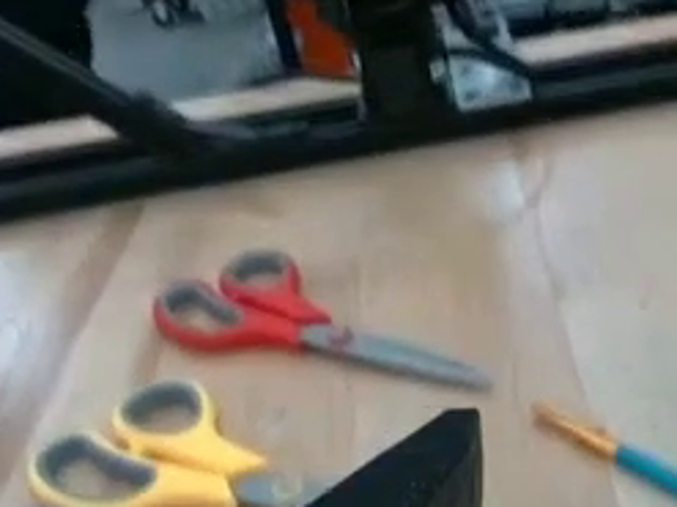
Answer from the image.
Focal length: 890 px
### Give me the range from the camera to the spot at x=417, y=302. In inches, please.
17.1 inches.

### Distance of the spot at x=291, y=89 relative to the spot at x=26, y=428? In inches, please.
14.6 inches.

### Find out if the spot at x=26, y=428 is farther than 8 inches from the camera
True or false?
True.

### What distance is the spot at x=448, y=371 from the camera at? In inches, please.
14.7 inches.

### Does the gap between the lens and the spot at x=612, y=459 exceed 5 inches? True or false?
True.

